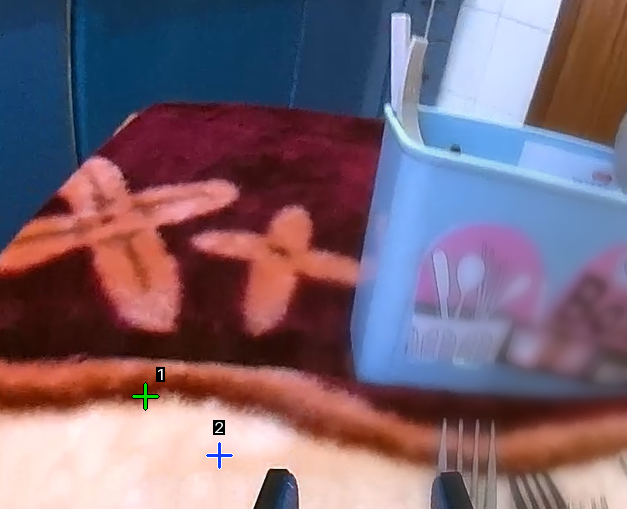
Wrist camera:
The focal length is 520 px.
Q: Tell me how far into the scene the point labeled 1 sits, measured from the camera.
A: 20.0 centimeters.
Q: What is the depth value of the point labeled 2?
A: 18.2 centimeters.
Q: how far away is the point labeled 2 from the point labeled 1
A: 4.2 centimeters.
